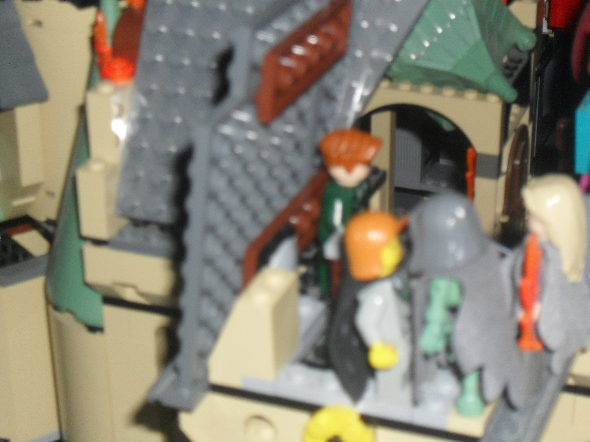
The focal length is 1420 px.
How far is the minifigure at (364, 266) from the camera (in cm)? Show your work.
Edge pixels: (383, 211), (354, 401)
Actual size: about 4.2 cm
Size in pixels = sqrt((383 - 354)^2 + (401 - 211)^2) = 192 px
Depth = focal length * actual size / size in pixels = 1420 * 4.2 / 192 = 31.1 cm
